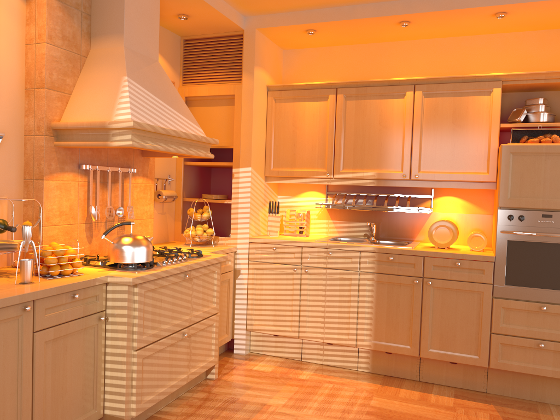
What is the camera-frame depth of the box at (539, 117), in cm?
352.0
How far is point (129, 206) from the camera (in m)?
3.266
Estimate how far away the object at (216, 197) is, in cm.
415.5
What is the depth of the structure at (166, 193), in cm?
386.0
